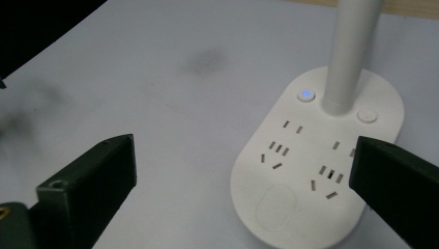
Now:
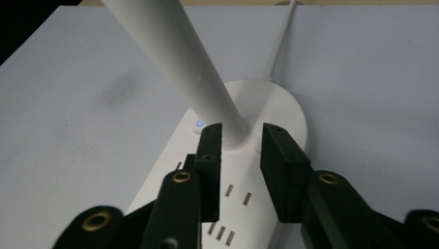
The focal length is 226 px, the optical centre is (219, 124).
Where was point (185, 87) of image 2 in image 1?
[350, 53]
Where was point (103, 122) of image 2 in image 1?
[189, 87]
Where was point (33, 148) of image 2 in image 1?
[118, 100]
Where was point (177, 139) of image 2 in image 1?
[282, 104]
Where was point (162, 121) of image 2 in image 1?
[250, 92]
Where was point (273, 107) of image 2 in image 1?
[372, 89]
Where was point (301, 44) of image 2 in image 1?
[385, 46]
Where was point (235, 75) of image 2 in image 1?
[321, 63]
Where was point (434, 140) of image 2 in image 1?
out of view
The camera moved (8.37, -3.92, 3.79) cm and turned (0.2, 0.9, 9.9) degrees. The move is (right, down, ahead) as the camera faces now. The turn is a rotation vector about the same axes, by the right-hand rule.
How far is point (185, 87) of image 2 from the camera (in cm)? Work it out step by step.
In image 1: (350, 53)
Lens distortion: small
Corrected for the turn = (350, 53) rotated by (-0.2, -0.9, -9.9) degrees = (331, 34)
Shift in x = 331 - 185 = 146 px
Pixels from centre = 331 - 219 = 112 px
Depth = (focal length × move right - pixels from centre × move ahead) / shift = (226 × 8.37 - 112 × 3.79) / 146 = (1891.62 - 424.48) / 146 = 1467.14 / 146 = 10.0 cm
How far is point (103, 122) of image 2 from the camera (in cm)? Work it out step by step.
In image 1: (189, 87)
Lens distortion: small
Corrected for the turn = (189, 87) rotated by (-0.2, -0.9, -9.9) degrees = (180, 94)
Shift in x = 180 - 103 = 77 px
Pixels from centre = 180 - 219 = -39 px
Depth = (focal length × move right - pixels from centre × move ahead) / shift = (226 × 8.37 - (-39) × 3.79) / 77 = (1891.62 - (-147.81)) / 77 = 2039.43 / 77 = 26.5 cm
